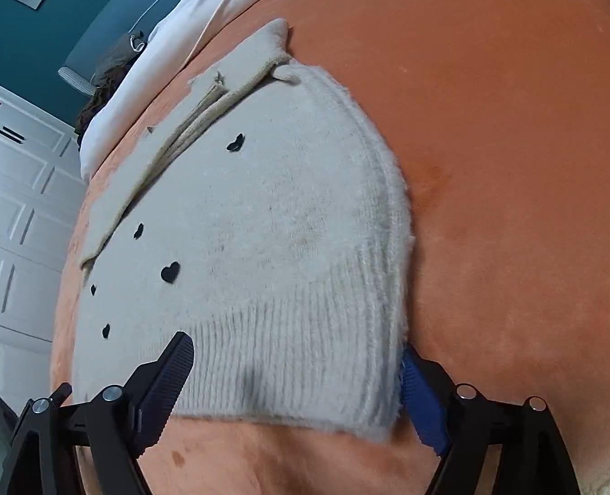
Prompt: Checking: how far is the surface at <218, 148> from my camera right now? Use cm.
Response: ~23.5 centimetres

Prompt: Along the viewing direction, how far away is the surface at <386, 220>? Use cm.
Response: ~11.8 centimetres

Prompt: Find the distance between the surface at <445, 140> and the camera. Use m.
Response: ~0.127 metres

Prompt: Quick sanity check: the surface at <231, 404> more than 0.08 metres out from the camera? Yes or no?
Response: yes

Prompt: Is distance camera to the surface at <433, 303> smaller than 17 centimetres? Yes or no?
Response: yes

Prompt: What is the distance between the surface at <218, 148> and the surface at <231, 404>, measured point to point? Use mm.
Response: ~208 millimetres

